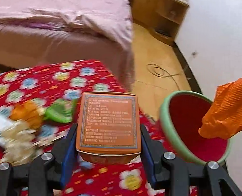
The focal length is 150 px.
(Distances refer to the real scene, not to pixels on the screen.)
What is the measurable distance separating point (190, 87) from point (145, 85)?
612 millimetres

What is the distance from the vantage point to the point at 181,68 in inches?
74.96

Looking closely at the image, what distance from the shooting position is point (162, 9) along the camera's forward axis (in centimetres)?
229.0

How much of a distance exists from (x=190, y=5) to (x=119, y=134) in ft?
8.190

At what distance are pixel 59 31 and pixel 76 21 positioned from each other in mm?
121

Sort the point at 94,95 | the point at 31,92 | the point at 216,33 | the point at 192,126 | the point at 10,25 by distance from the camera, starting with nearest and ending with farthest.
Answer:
the point at 94,95, the point at 31,92, the point at 192,126, the point at 10,25, the point at 216,33

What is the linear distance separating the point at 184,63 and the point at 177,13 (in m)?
1.064

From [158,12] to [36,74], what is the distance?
2.596 m

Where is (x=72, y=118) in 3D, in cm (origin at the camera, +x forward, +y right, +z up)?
(28.4, -9.3, -4.2)

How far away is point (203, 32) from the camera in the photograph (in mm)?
1500

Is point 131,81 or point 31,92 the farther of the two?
point 131,81

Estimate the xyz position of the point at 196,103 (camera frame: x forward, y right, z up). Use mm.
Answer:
(445, 245, -22)

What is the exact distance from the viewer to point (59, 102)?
29.5 cm

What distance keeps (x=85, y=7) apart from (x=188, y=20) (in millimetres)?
1597

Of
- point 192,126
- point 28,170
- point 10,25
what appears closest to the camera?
point 28,170

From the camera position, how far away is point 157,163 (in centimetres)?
7.4

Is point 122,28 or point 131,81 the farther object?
point 131,81

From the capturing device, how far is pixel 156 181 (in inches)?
2.67

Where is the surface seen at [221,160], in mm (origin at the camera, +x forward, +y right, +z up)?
(291, 249, -157)

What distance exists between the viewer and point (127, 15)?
1.298 metres

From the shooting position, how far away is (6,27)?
0.731 metres

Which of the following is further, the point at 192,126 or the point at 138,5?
the point at 138,5

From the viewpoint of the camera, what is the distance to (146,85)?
1400mm
